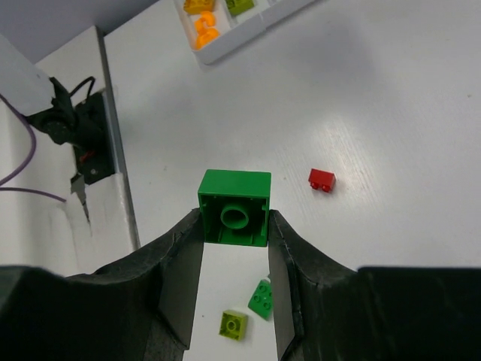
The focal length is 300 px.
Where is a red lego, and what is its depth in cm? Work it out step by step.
Location: (321, 180)
Endpoints: (309, 177), (333, 183)
Span in the image = sqrt((333 - 309)^2 + (183 - 177)^2) = 25 px
Actual span: about 3.4 cm
Distance = focal length * actual span / span in the image = 300 * 3.4 / 25 = 40.8 cm
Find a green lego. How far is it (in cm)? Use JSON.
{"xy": [234, 197], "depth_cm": 13.6}
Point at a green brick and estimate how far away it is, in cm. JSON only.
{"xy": [261, 301], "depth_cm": 40.6}
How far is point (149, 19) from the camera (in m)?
0.65
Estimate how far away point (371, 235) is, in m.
0.39
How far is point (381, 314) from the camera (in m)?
0.03
